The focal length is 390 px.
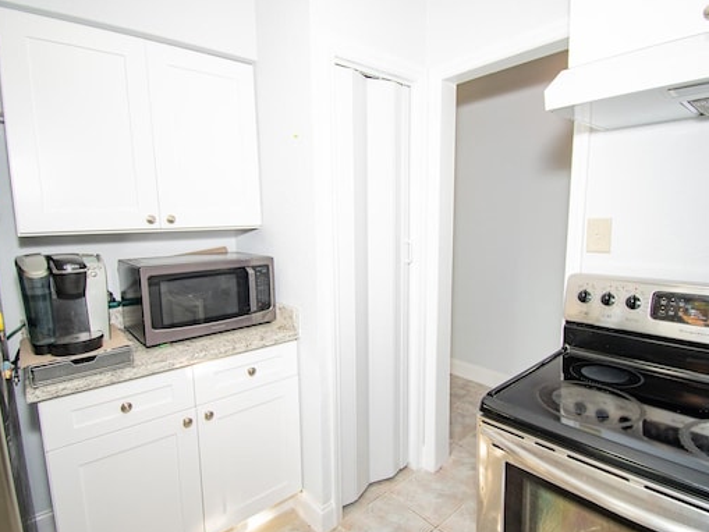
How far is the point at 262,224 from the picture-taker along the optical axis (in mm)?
1922

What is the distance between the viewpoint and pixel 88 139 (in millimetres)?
1472

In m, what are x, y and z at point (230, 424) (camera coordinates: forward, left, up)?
(1.58, 0.50, -0.63)

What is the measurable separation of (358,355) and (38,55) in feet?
5.39

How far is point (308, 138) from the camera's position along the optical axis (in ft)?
5.12

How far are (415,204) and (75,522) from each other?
179cm

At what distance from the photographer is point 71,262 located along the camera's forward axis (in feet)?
4.37

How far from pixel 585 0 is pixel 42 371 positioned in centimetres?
192

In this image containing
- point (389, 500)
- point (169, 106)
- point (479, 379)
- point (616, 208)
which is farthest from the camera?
point (479, 379)

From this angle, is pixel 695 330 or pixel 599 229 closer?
pixel 695 330

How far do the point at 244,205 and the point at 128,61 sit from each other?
27.3 inches

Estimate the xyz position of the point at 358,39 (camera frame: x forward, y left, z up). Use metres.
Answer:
(1.62, -0.02, 0.93)

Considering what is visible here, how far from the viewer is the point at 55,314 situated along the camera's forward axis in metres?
1.35

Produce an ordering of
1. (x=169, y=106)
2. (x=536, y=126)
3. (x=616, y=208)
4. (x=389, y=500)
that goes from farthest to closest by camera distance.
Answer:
(x=536, y=126), (x=389, y=500), (x=169, y=106), (x=616, y=208)

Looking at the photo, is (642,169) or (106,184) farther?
(106,184)

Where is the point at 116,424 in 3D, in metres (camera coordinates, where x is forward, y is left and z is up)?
(1.35, 0.81, -0.54)

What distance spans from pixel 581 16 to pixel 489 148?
1.94 meters

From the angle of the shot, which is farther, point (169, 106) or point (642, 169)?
point (169, 106)

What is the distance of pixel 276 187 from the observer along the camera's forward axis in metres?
1.79

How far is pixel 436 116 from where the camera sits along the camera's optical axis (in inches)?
74.0

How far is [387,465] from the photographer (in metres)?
2.02

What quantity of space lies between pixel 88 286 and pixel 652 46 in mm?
1840

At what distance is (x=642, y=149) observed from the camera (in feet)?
4.14
